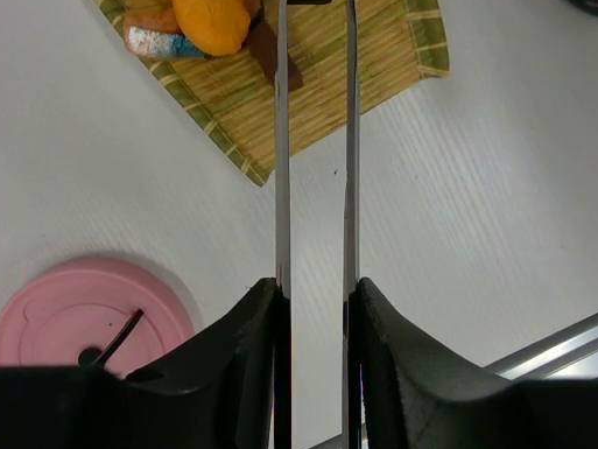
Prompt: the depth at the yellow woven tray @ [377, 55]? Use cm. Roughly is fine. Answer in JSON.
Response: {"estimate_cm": 25}

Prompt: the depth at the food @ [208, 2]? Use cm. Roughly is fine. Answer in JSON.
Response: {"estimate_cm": 22}

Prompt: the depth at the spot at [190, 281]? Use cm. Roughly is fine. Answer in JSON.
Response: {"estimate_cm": 30}

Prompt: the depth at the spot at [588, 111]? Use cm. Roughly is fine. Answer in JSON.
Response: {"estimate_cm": 29}

